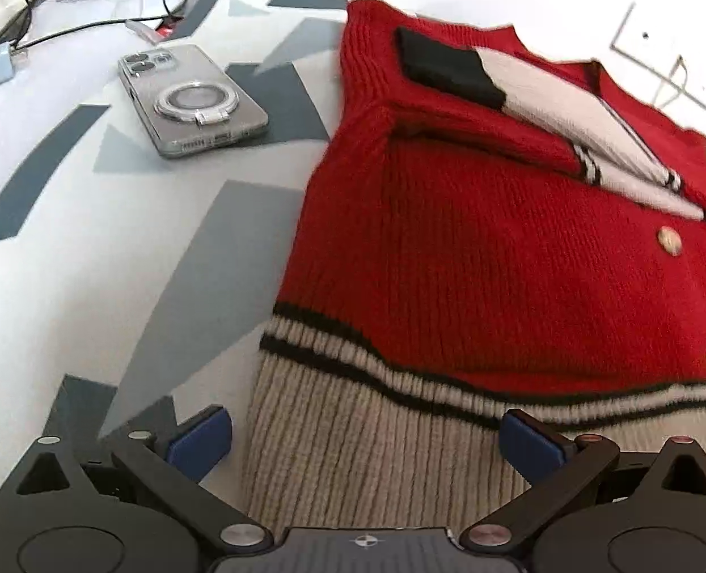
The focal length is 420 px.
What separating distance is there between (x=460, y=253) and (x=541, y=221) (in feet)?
0.239

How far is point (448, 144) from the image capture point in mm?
262

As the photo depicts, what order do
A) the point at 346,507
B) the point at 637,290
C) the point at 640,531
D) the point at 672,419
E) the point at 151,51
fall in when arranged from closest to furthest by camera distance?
1. the point at 640,531
2. the point at 346,507
3. the point at 672,419
4. the point at 637,290
5. the point at 151,51

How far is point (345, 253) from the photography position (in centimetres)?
18.0

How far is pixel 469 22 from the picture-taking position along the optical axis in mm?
484

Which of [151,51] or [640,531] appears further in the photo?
[151,51]

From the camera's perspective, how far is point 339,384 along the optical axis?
0.156m

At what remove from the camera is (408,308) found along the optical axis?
181 millimetres

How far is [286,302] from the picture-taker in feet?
0.551

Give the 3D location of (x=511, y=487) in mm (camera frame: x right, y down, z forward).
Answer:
(62, 78, 142)

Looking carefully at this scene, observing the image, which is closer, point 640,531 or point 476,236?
point 640,531

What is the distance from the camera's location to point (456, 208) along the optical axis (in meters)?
0.220

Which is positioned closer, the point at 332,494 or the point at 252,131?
the point at 332,494

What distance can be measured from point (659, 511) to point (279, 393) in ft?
0.426

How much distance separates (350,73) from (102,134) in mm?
174

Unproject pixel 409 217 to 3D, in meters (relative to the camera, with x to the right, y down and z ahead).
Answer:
(0.028, -0.035, 0.212)

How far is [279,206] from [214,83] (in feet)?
0.428

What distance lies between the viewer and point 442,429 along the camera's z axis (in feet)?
0.506

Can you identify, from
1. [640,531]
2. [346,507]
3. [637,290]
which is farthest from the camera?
[637,290]

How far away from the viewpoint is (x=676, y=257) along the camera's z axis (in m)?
0.256

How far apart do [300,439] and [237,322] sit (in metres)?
0.060

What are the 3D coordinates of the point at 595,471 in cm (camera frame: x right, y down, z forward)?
(5.2, 3.9, 7.2)

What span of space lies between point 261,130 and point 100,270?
0.454 ft
